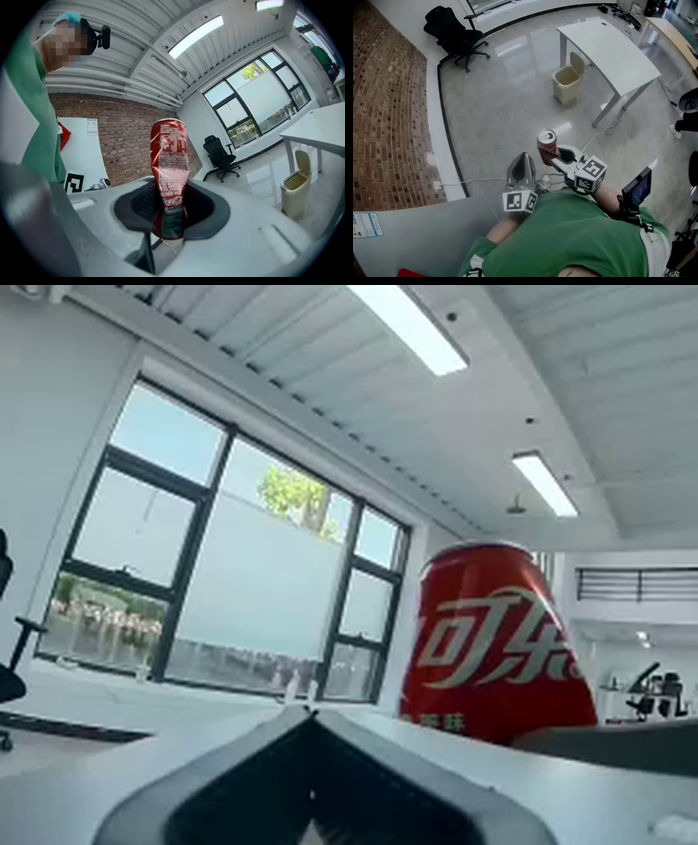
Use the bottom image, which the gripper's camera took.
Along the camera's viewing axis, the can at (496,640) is 0.5 ft out.
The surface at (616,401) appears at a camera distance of 7.1 ft.
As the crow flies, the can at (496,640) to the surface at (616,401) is 9.4 ft.
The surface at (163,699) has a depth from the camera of 7.9 ft.
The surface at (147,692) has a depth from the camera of 7.6 ft.
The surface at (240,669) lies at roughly 10.4 ft from the camera.
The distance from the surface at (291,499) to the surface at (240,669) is 5.2 ft.
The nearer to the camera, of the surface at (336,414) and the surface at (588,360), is the surface at (588,360).
